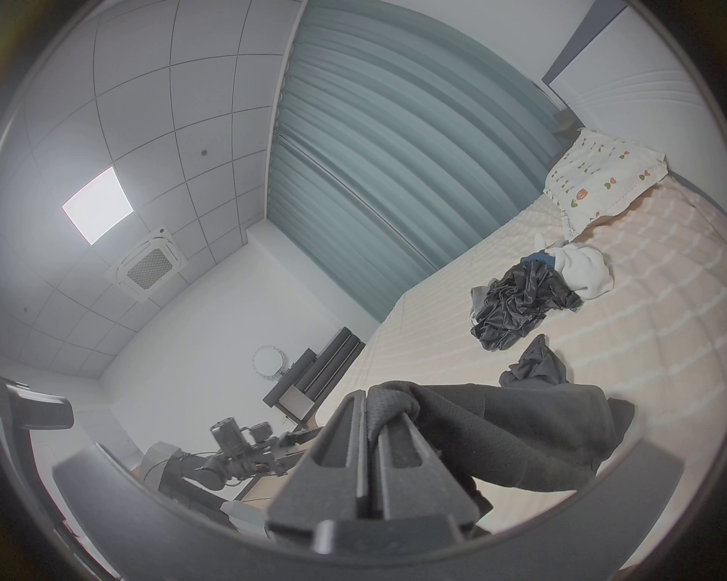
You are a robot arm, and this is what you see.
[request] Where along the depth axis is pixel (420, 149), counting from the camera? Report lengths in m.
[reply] around 1.328 m
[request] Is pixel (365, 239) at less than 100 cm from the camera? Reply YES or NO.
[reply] NO
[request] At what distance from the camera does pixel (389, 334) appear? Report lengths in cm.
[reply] around 143.1 cm
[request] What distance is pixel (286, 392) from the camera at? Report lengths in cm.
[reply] around 259.7 cm
